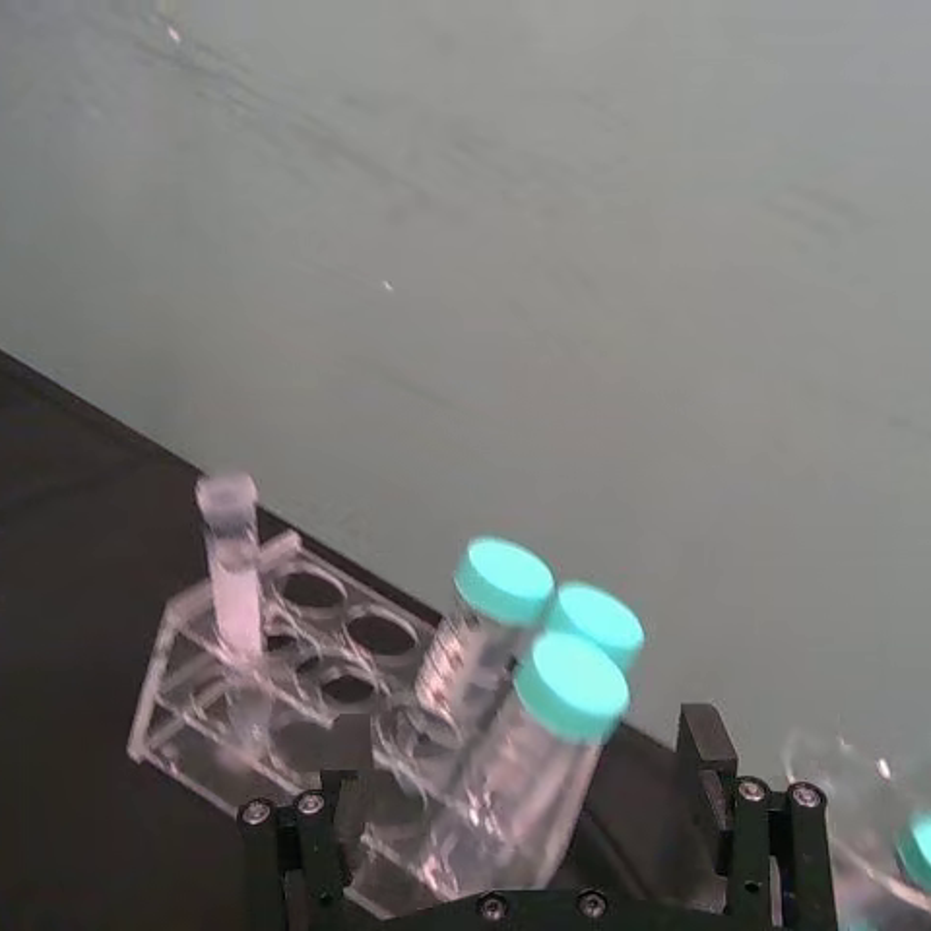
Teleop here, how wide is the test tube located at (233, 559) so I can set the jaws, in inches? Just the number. 0.6
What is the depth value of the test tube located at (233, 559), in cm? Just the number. 25.2
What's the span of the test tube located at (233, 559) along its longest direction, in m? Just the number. 0.066
